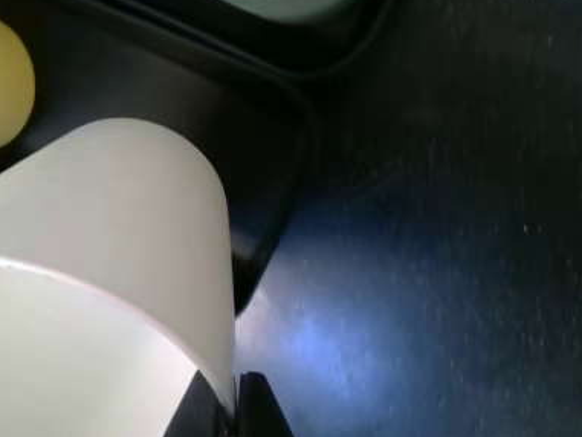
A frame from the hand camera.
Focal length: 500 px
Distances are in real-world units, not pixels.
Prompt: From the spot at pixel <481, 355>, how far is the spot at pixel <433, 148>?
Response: 7.7 cm

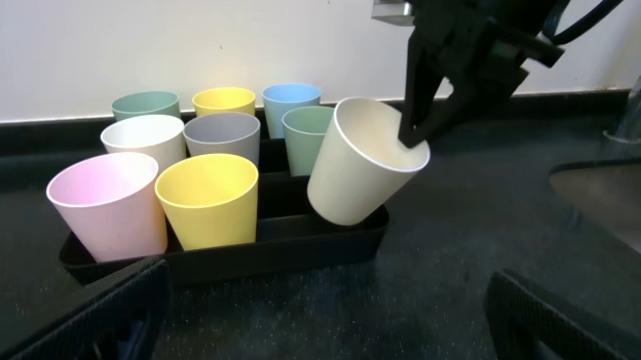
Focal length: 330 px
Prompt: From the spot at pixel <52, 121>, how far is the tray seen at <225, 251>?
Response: 38.4 cm

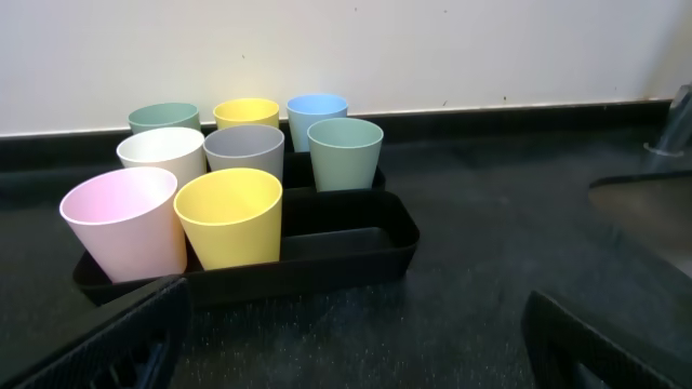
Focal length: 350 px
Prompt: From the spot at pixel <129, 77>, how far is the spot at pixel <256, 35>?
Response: 17.2 cm

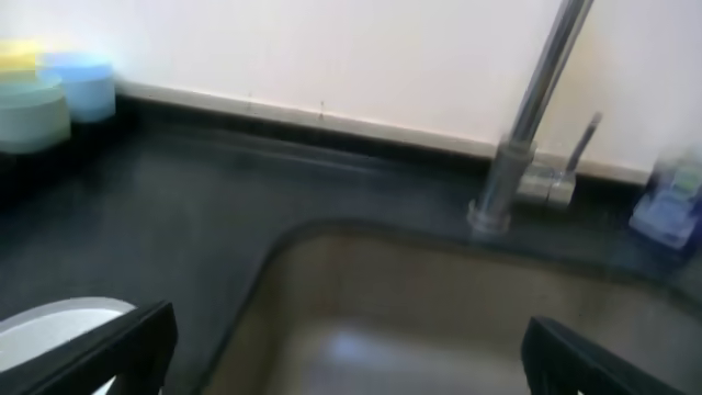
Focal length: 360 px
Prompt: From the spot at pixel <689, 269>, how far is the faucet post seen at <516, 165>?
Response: 21.2 cm

